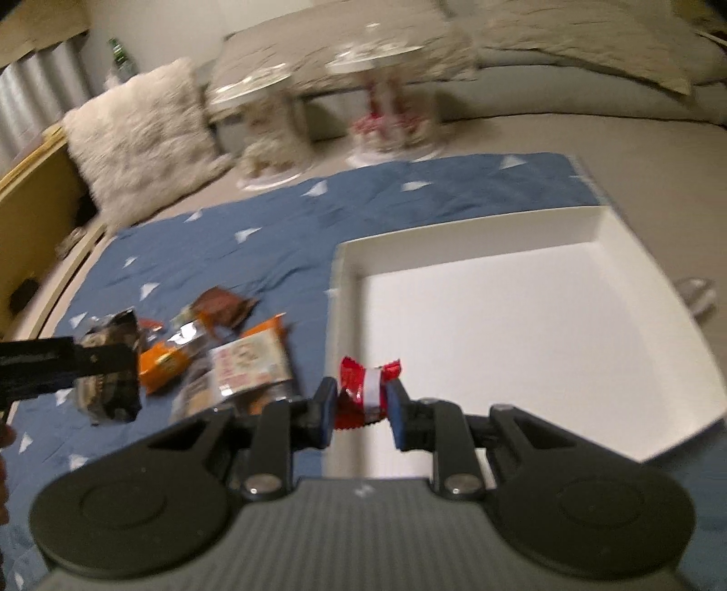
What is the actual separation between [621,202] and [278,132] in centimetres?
65.4

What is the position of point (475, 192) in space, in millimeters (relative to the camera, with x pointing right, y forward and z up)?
(161, 449, 171)

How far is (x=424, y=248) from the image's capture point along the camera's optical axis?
1.200ft

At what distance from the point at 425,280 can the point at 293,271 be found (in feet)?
0.553

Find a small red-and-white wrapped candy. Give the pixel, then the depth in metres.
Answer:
(364, 391), 0.128 metres

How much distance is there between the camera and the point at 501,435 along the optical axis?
0.252ft

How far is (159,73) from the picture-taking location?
56.5 centimetres

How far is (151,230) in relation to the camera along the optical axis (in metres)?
0.600

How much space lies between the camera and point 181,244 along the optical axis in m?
0.541

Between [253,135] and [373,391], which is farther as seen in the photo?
[253,135]

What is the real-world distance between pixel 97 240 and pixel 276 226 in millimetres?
570

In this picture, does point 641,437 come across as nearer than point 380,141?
Yes

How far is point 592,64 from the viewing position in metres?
0.548

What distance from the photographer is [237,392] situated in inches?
11.09

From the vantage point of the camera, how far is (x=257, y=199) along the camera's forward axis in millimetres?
584

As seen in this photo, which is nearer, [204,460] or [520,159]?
[204,460]

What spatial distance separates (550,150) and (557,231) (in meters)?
0.336

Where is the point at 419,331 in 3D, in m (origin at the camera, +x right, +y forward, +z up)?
(0.054, 0.326, -0.020)

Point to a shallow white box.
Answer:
(523,328)
